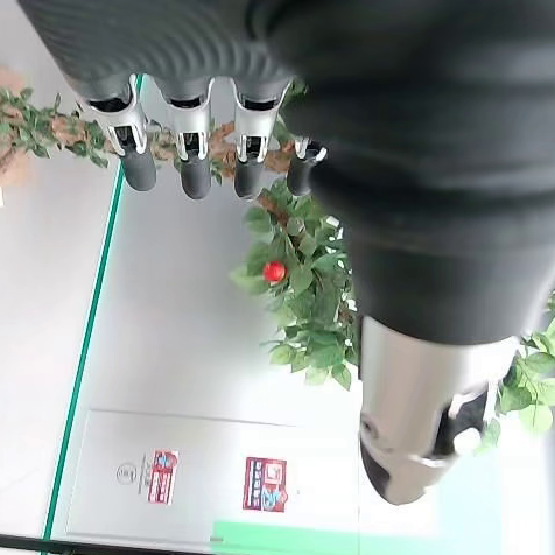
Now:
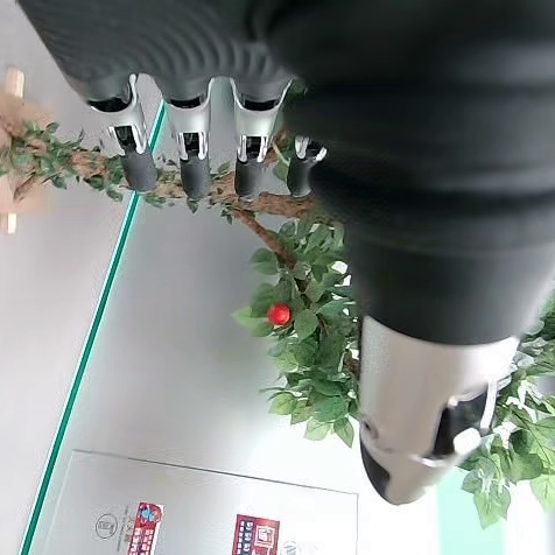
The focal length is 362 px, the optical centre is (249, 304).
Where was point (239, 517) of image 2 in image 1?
[249, 458]
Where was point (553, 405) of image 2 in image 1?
[542, 341]
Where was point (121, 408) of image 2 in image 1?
[130, 369]
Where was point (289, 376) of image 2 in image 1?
[288, 329]
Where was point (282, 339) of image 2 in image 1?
[279, 295]
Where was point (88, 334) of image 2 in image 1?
[90, 302]
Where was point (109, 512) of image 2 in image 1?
[127, 461]
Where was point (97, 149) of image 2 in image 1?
[76, 114]
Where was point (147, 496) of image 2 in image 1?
[162, 445]
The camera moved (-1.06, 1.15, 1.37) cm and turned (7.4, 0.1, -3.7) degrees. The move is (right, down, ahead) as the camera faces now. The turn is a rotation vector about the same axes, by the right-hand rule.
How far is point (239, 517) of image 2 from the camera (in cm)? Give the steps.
Same point in image 1: (249, 458)
Lens distortion: small
Corrected for the turn = (249, 458) rotated by (-7.4, -0.1, 3.7) degrees = (236, 516)
Disparity in x = 236 - 239 = -3 px, too small to triangulate
Depth by eye ~ 111.1 cm
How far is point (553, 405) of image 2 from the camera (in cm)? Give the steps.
Same point in image 1: (542, 341)
Lens distortion: small
Corrected for the turn = (542, 341) rotated by (-7.4, -0.1, 3.7) degrees = (544, 409)
Disparity in x = 544 - 553 = -9 px, too small to triangulate
Depth by eye ~ 60.6 cm
